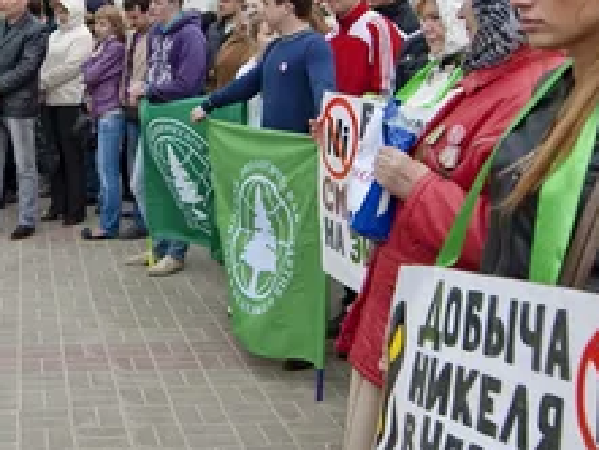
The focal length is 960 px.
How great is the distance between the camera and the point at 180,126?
6.38 metres

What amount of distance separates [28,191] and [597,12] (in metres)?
6.91

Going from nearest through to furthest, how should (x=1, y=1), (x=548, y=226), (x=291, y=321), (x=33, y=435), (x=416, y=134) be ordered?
(x=548, y=226), (x=416, y=134), (x=33, y=435), (x=291, y=321), (x=1, y=1)

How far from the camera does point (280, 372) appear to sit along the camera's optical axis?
17.4 feet

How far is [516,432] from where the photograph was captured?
1.89m

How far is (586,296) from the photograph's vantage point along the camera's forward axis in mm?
1710

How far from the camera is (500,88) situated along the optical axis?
2542 mm

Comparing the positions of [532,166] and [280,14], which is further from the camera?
[280,14]

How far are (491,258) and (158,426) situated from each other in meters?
2.71

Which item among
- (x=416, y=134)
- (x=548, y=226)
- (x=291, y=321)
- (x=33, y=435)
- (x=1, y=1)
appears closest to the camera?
(x=548, y=226)

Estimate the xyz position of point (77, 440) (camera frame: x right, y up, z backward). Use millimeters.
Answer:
(-978, -946, -4224)

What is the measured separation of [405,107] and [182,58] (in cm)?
409

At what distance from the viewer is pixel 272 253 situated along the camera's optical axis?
5094 millimetres

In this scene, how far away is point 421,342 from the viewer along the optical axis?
7.11 ft

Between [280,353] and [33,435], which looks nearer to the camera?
[33,435]

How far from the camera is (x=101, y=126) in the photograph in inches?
326

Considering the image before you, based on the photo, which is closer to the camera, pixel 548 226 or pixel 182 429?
pixel 548 226

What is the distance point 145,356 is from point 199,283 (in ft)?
5.65

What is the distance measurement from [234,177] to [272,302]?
0.73 metres

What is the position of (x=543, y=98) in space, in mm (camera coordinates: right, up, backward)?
(500, 268, -2102)

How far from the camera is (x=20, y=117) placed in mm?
7913

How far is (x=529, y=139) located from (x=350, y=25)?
4.02 m

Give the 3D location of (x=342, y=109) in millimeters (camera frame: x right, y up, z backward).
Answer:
(189, 523, -4395)
